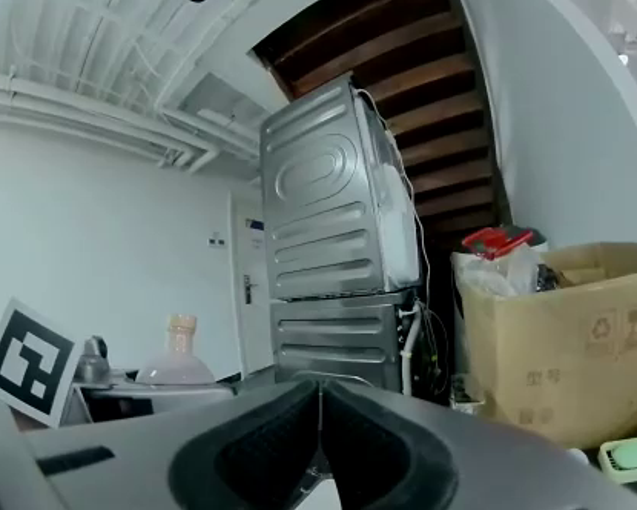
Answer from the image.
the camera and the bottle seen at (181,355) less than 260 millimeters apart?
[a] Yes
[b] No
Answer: a
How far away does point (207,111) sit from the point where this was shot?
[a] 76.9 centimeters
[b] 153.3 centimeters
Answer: b
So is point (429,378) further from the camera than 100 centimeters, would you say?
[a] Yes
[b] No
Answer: b
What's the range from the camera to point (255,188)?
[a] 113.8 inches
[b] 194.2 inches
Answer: a
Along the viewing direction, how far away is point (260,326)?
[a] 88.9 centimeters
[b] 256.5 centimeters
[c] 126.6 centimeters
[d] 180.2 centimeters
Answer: b
